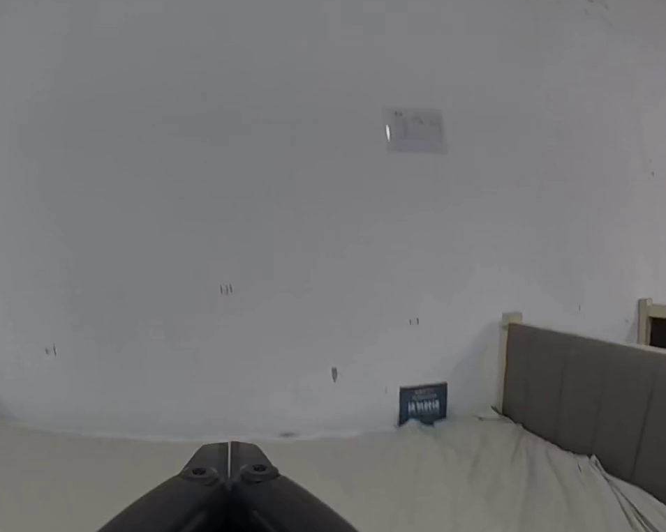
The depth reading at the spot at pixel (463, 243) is 53.7 in.
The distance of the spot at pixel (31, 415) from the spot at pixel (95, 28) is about 61.4 in.
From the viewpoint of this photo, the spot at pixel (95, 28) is 46.7 in away.
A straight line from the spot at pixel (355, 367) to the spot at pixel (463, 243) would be 22.2 in long.
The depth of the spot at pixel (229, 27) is 49.8 in.
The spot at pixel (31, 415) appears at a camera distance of 42.9 in.
